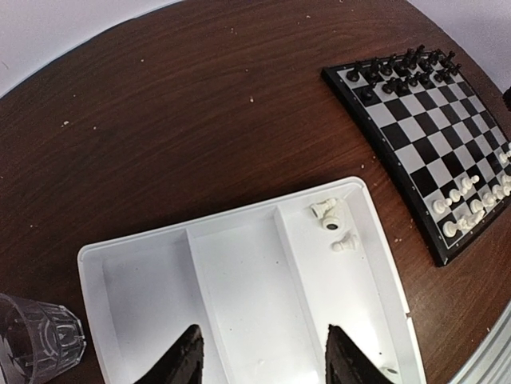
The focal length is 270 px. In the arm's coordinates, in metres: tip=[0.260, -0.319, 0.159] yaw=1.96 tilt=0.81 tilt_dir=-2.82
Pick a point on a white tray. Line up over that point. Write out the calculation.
White tray: at (254, 274)
Where the gripper would land: (254, 318)
Offset right in the image ≈ 0.000 m
Offset up in the image ≈ 0.041 m
Image right, in the arm's axes = (cos(yaw), sin(yaw)) = (cos(1.96), sin(1.96)) = (-0.379, 0.925)
Image up, in the arm's axes = (-sin(yaw), cos(yaw)) = (-0.925, -0.379)
Move = offset right × image right + offset up × image up = 0.000 × (-0.379, 0.925) + 0.041 × (-0.925, -0.379) = (-0.038, -0.016) m
New position = tip + move = (0.260, -0.319) + (-0.038, -0.016) = (0.222, -0.335) m
Distance to move = √((-0.038)² + (-0.016)²) = 0.041 m
Lined up to begin with (within 0.02 m)? 0.041 ≥ 0.02, so no
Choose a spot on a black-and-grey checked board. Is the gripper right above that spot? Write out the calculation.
Black-and-grey checked board: at (433, 135)
Where the gripper would land: (254, 318)
Offset right in the image ≈ 0.228 m
Offset up in the image ≈ 0.204 m
Image right, in the arm's axes = (cos(yaw), sin(yaw)) = (cos(1.96), sin(1.96)) = (-0.379, 0.925)
Image up, in the arm's axes = (-sin(yaw), cos(yaw)) = (-0.925, -0.379)
Move = offset right × image right + offset up × image up = 0.228 × (-0.379, 0.925) + 0.204 × (-0.925, -0.379) = (-0.275, 0.134) m
New position = tip + move = (0.260, -0.319) + (-0.275, 0.134) = (-0.015, -0.185) m
Distance to move = √((-0.275)² + 0.134²) = 0.306 m
Lined up (within 0.02 m)? 0.306 ≥ 0.02, so no
